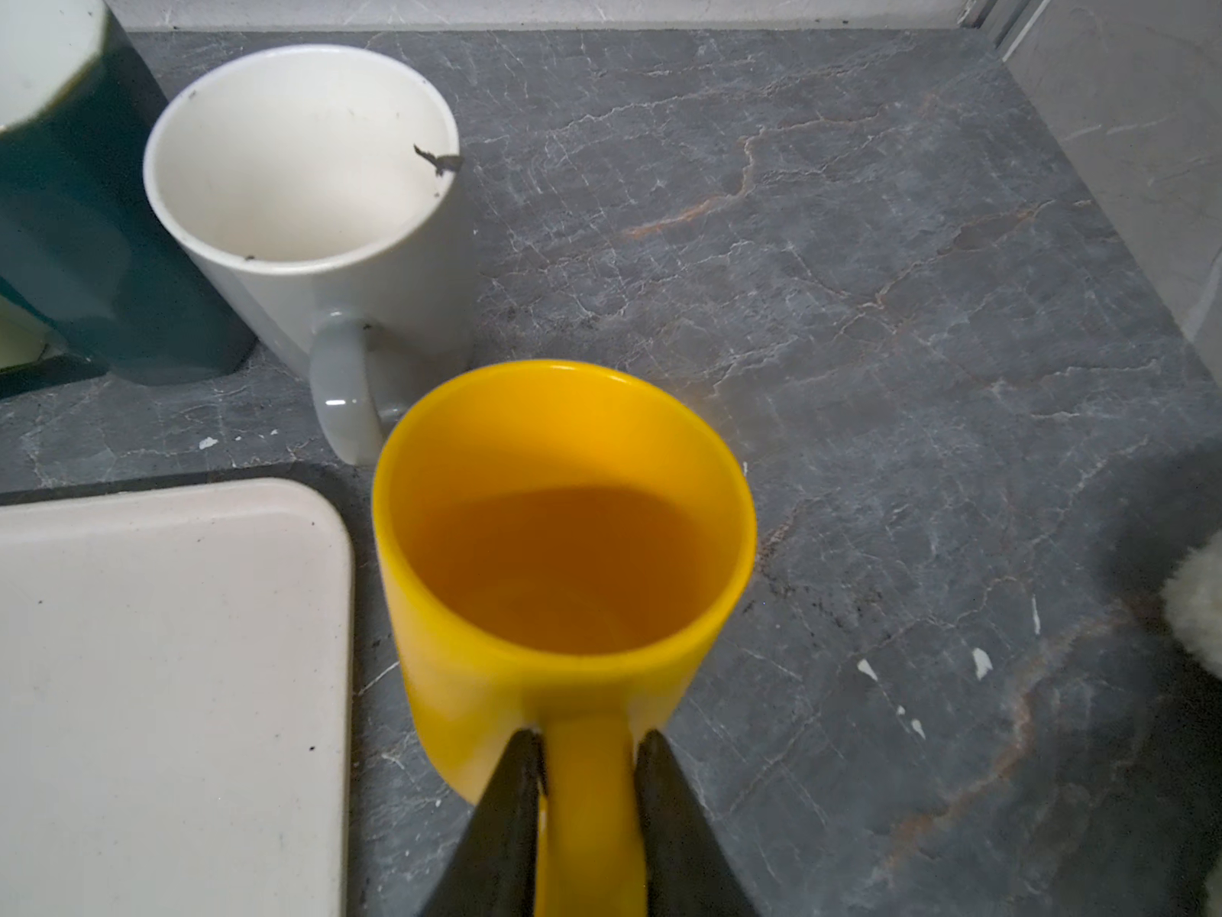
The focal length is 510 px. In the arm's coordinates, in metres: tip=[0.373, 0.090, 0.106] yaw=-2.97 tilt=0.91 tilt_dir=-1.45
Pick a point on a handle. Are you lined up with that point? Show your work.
Handle: at (592, 864)
Where the gripper would land if it went straight down: (596, 752)
Offset right in the picture ~ -0.002 m
Offset up in the picture ~ -0.011 m
Picture right, in the arm's axes = (cos(yaw), sin(yaw)) = (cos(-2.97), sin(-2.97)) = (-0.985, -0.171)
Picture up, in the arm's axes = (-sin(yaw), cos(yaw)) = (0.171, -0.985)
Move = offset right * picture right + offset up * picture up = -0.002 * (-0.985, -0.171) + (-0.011) * (0.171, -0.985) = (0.000, 0.011) m
New position = tip + move = (0.373, 0.090) + (0.000, 0.011) = (0.373, 0.101) m
Distance to move = sqrt(0.000**2 + 0.011**2) = 0.011 m
Lined up (within 0.02 m)? 0.011 < 0.02, so yes
